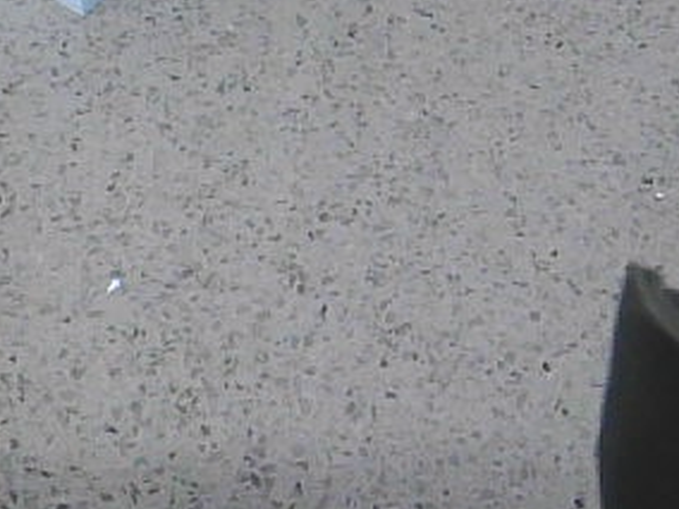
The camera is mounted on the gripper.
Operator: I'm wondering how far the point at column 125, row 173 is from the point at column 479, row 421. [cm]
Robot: 11.2
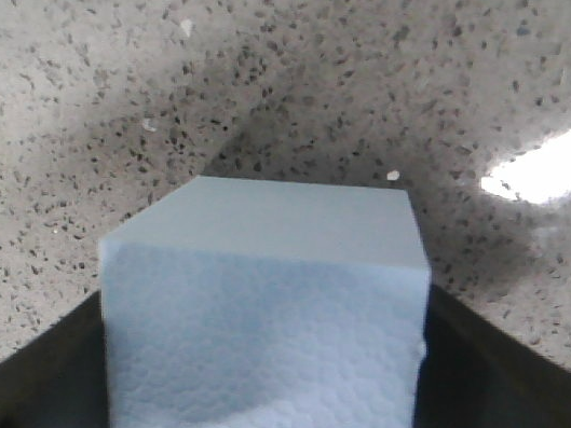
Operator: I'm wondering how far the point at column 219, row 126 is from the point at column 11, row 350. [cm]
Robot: 10.8
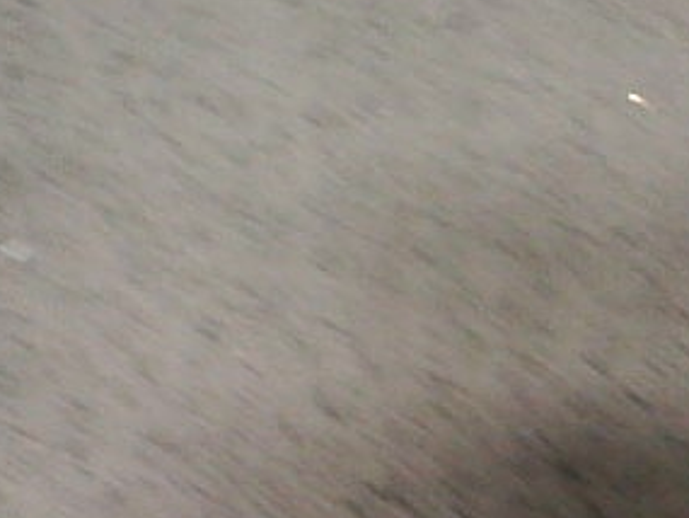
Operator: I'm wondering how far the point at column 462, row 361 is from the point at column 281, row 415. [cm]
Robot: 4.5
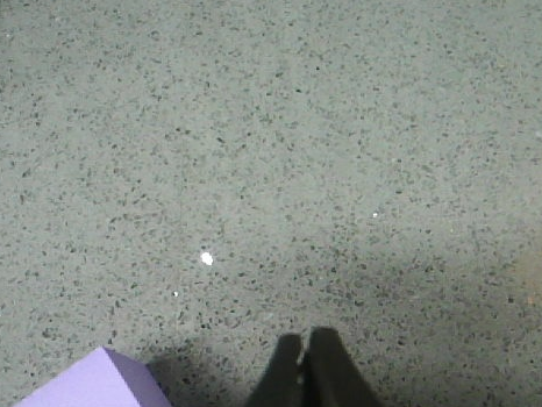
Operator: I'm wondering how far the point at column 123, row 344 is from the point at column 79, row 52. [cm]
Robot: 16.0
